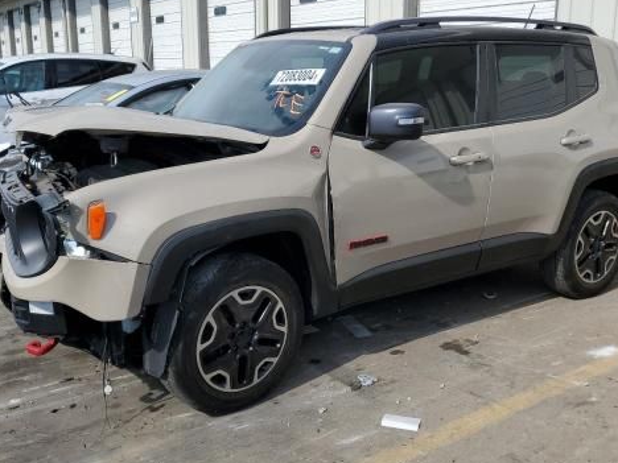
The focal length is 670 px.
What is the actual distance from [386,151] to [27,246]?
74.0 inches

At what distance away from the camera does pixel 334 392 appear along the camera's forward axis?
357cm

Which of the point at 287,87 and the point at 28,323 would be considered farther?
the point at 287,87

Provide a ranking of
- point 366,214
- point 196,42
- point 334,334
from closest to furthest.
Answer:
point 366,214, point 334,334, point 196,42

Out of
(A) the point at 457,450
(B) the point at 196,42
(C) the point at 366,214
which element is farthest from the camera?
(B) the point at 196,42

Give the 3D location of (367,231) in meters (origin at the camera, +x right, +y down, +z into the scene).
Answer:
(0.31, 0.00, 3.61)

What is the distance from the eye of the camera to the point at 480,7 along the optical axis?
1017 centimetres

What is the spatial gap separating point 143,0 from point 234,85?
1652 centimetres

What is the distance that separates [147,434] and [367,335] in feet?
5.32

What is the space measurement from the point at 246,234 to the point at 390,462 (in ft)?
3.93

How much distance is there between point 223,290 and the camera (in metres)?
3.13

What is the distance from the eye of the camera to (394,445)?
10.1 feet

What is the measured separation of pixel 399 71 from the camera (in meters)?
3.78

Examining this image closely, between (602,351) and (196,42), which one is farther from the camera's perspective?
(196,42)

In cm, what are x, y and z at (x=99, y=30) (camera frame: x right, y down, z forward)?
(-692, -663, 2198)

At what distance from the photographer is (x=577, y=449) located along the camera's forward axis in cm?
303

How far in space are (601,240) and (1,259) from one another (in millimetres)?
3973

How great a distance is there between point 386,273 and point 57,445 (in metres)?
1.88

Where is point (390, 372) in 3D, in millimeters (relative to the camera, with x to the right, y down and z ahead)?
(452, 788, 3799)

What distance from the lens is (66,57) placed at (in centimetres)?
1031

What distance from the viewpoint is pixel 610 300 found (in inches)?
194

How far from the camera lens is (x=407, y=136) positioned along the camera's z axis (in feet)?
11.2

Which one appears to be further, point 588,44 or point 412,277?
point 588,44
